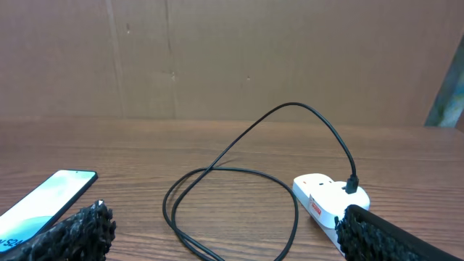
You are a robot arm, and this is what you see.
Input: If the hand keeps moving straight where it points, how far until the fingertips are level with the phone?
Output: 17.5 centimetres
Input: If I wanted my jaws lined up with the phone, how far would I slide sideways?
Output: left 27.2 centimetres
